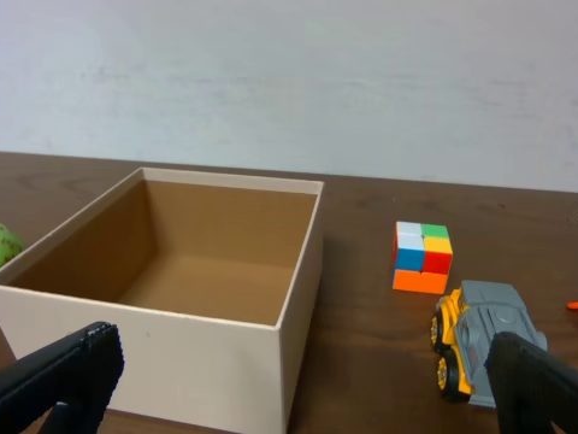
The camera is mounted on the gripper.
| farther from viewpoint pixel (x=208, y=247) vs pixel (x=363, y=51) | pixel (x=363, y=51) |
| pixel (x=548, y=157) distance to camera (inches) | 21 |
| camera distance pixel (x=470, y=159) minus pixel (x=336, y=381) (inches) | 10 |
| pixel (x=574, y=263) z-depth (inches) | 16 |
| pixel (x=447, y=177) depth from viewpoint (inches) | 22 |
